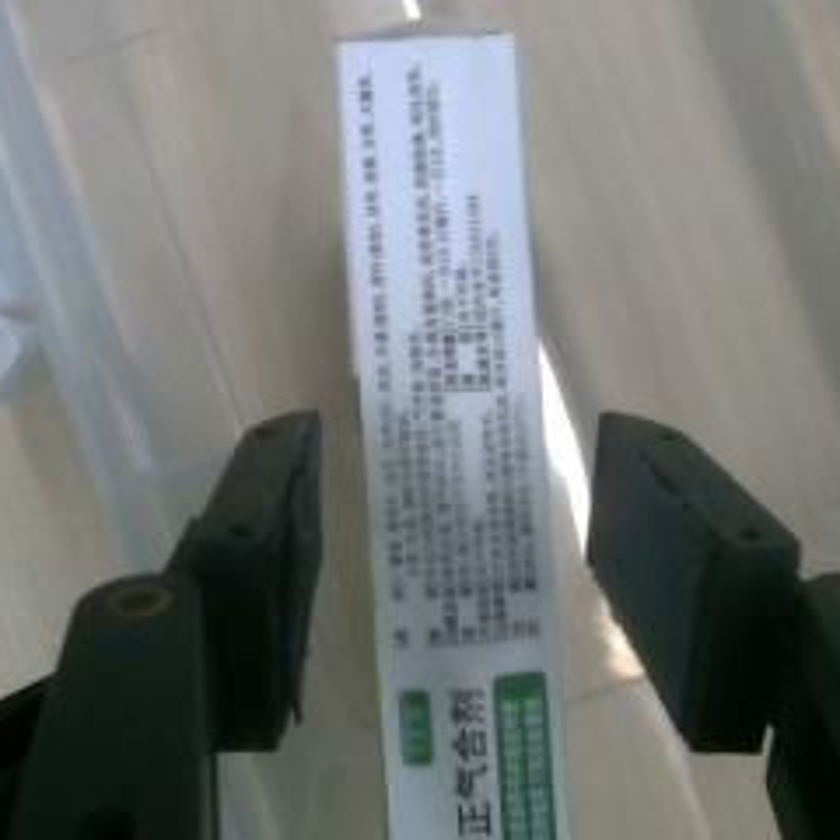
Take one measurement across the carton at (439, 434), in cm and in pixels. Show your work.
Actual size ≈ 2.6 cm
Opposite edges: (366, 440), (544, 427)
Apparent size = √((544 − 366)² + (440 − 427)²) = 178 px
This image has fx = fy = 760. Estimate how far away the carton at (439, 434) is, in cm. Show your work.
Depth = focal length × actual size / apparent size = 760 × 2.6 / 178 = 11.1 cm
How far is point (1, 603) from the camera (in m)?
0.20
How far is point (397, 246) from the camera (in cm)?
11.1
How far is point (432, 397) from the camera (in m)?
0.11
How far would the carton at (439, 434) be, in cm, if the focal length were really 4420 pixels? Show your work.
Depth = focal length × actual size / apparent size = 4420 × 2.6 / 178 = 64.6 cm
